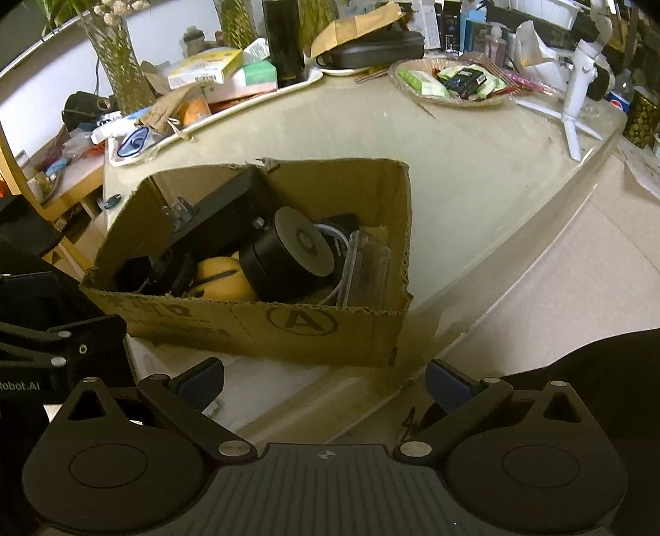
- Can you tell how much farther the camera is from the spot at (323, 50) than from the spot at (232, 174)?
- 0.217 m
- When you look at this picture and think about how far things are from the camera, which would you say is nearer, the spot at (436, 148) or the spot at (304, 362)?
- the spot at (304, 362)
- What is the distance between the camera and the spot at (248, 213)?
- 0.206 m
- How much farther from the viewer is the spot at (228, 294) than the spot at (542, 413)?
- 0.140 m
